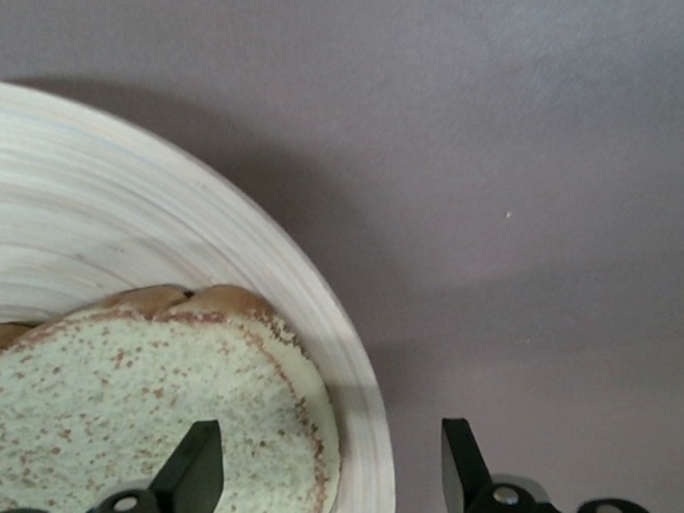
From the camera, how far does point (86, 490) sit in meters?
0.200

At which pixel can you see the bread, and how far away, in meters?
[114,396], 0.188 meters

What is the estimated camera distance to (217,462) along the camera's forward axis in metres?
0.157

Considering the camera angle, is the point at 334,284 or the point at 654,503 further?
the point at 654,503

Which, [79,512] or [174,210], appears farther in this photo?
[79,512]

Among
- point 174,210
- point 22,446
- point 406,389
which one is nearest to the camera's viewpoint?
point 174,210

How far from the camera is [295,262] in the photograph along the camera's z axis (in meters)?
0.169

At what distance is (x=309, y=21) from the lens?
0.195 m

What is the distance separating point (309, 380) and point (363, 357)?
0.020m

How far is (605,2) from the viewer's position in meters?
0.194

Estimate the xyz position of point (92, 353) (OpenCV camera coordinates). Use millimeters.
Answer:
(-83, 32, 183)

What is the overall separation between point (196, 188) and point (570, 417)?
0.620 feet

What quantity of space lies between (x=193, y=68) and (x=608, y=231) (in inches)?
6.91

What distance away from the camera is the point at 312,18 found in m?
0.195

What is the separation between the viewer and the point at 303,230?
0.703 ft

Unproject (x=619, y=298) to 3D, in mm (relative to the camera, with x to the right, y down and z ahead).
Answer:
(118, 18, 224)

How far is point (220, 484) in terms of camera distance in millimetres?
161

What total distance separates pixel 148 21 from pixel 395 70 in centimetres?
9.2
